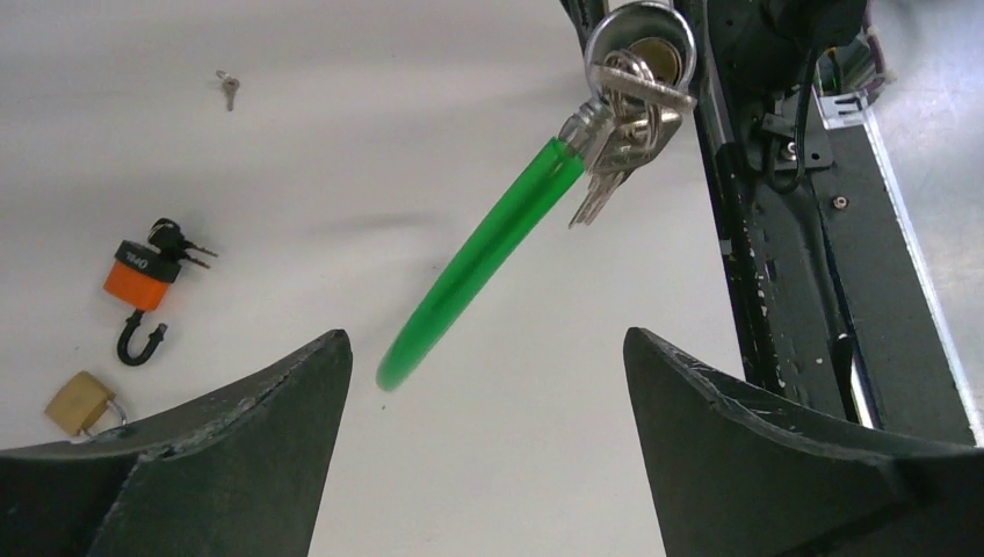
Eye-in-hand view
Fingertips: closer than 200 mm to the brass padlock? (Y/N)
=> N
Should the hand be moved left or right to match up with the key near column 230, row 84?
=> left
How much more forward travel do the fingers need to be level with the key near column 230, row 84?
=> around 349 mm
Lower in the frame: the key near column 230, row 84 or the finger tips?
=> the finger tips
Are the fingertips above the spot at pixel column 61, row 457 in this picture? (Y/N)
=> Y
